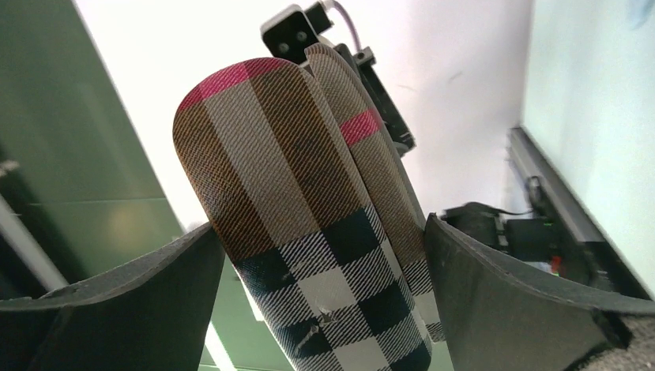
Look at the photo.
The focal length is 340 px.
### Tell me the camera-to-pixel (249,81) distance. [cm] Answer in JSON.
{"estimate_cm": 11.6}

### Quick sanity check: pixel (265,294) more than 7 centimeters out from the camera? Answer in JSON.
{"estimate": true}

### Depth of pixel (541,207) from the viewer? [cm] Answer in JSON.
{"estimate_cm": 51.4}

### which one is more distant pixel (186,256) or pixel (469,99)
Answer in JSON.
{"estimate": "pixel (469,99)"}

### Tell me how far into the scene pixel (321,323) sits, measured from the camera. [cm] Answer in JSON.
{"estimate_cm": 12.6}

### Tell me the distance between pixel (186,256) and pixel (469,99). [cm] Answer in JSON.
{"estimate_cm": 71.8}

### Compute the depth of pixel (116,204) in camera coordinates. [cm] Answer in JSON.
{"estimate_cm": 153.2}

